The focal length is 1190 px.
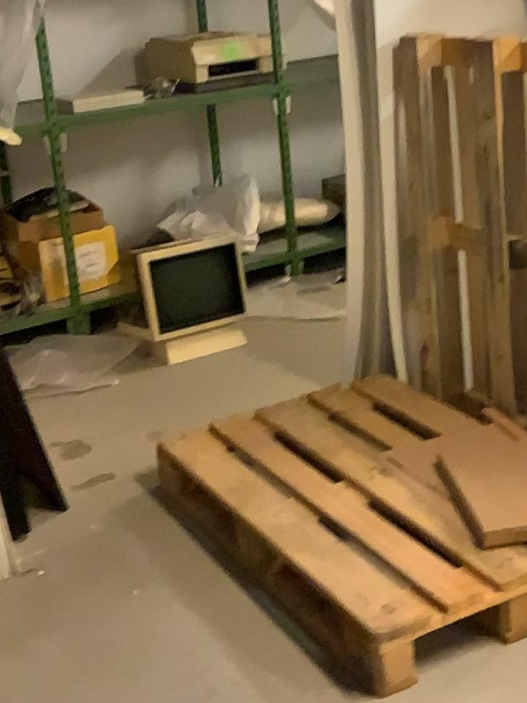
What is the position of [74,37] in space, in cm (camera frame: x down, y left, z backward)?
(-121, 73, -453)

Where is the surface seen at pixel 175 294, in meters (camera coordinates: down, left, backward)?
(-0.22, 0.33, -4.51)

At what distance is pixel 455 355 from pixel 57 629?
1.44m

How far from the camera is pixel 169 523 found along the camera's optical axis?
10.7 feet

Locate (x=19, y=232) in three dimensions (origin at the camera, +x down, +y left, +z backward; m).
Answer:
(-0.48, 0.98, -4.80)

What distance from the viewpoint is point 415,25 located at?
11.5ft

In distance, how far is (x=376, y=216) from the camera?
3.68m

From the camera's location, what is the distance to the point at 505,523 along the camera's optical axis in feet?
9.11

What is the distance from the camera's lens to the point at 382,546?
2769 mm

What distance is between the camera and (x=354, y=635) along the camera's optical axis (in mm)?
2538

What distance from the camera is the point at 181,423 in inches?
154

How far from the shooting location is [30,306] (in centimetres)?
473

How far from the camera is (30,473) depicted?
345 cm
